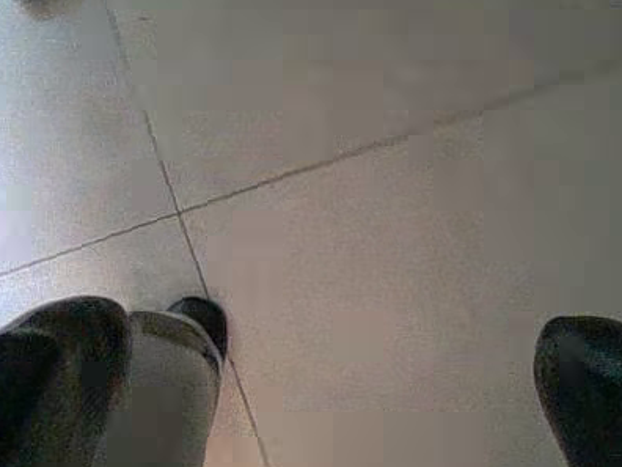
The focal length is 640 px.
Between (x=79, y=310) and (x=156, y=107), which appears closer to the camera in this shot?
(x=79, y=310)

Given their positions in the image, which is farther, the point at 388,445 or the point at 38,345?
the point at 388,445

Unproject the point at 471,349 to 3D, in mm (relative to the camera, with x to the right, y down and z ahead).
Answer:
(158, 115, 625)

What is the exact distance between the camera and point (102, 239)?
0.593 meters

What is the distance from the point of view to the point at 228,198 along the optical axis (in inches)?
23.93

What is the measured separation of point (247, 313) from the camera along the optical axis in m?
0.603

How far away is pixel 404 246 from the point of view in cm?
62.3

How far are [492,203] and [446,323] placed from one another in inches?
4.95

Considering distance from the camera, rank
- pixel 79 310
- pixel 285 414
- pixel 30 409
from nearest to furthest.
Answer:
pixel 30 409 < pixel 79 310 < pixel 285 414

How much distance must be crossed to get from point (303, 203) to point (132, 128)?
0.582 ft

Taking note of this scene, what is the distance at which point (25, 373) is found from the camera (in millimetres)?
68

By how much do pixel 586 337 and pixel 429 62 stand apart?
584mm

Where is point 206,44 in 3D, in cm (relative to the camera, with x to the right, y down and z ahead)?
(-10.0, -17.9, 61.5)

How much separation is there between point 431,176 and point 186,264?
0.827 feet

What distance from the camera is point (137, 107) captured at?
0.605 meters

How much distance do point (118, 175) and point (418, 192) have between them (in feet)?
0.946

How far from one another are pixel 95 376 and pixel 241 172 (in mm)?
534

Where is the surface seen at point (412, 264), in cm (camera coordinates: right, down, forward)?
(9.8, 3.1, 62.3)

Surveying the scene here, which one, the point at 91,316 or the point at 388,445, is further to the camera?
the point at 388,445

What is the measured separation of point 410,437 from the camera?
614 mm

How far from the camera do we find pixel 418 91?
634 millimetres

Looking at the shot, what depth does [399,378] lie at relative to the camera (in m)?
0.616

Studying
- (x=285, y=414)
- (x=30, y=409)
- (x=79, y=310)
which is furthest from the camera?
(x=285, y=414)
